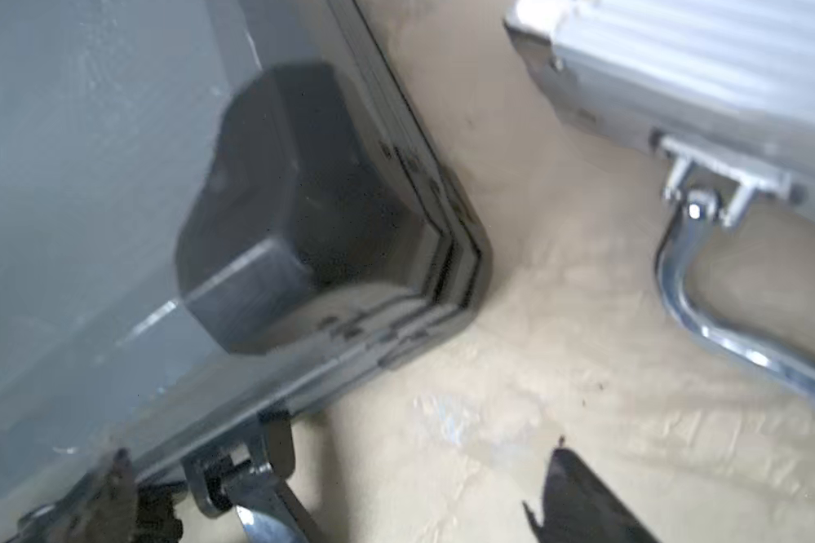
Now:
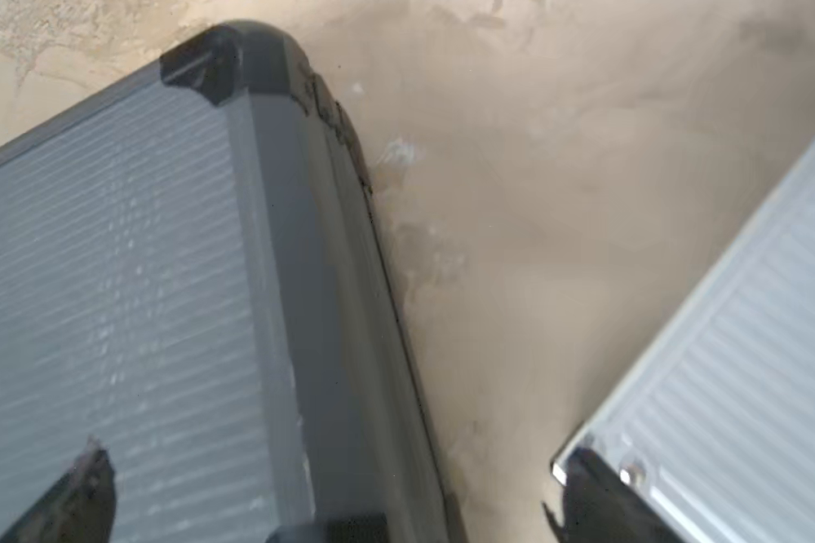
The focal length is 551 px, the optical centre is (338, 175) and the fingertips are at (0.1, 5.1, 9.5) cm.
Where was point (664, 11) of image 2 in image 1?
out of view
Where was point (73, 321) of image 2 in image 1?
[59, 73]
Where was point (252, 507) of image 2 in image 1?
[210, 97]
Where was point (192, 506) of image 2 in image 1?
[163, 127]
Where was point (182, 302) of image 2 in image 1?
out of view
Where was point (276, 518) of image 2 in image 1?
[229, 93]
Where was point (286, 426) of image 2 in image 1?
[232, 24]
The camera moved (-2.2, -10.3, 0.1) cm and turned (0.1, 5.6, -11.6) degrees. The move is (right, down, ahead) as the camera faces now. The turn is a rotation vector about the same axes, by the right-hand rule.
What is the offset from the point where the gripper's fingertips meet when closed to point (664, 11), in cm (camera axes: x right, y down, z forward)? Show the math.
In image 1: out of view, so can't triangulate
Depth by eye ~ 25.1 cm
Right of the camera ~ 14.9 cm
Down from the camera ~ -7.0 cm
Offset = (right, down, depth) - fingertips = (14.9, -7.0, 25.1) - (0.1, 5.1, 9.5) = (14.8, -12.1, 15.6) cm
Between the fingers? no
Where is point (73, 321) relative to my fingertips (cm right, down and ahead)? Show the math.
In image 1: (59, 73)
Lens distortion: small
Corrected for the turn = (59, 73) rotated by (-0.1, -5.6, 11.6) degrees = (16, 6)
Disparity in y = 6 - 321 = -315 px
Pixels from centre = 6 - 175 = -169 px
Depth = (focal length * move down - pixels from centre * move ahead) / disparity = (551 * (-10.3) - (-169) * 0.1) / (-315) = (-5675.3 - (-16.9)) / (-315) = -5658.4 / (-315) = 18.0 cm
Right of the camera ~ -8.7 cm
Down from the camera ~ 4.5 cm
Offset = (right, down, depth) - fingertips = (-8.7, 4.5, 18.0) - (0.1, 5.1, 9.5) = (-8.8, -0.6, 8.5) cm
Between the fingers? no
